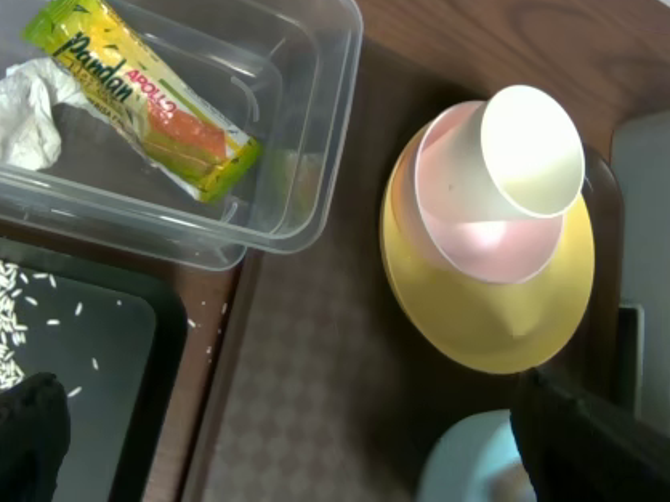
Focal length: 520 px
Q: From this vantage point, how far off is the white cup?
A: About 12 inches.
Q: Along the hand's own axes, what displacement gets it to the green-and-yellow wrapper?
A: Left: 3 inches; up: 0 inches; forward: 9 inches.
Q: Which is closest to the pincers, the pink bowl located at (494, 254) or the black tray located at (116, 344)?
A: The black tray.
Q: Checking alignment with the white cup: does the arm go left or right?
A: Right.
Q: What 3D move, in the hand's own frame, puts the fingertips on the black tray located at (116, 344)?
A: Left: 4 inches; down: 5 inches; forward: 6 inches.
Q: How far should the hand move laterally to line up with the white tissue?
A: Left: 5 inches.
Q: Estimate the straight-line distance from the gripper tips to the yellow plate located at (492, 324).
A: About 12 inches.
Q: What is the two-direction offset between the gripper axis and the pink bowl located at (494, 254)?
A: Right: 6 inches; down: 4 inches.
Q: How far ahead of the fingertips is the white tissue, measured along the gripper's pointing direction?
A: About 7 inches.
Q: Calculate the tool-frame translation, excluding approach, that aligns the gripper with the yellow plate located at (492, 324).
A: Right: 6 inches; down: 6 inches.
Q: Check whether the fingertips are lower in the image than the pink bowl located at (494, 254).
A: Yes.
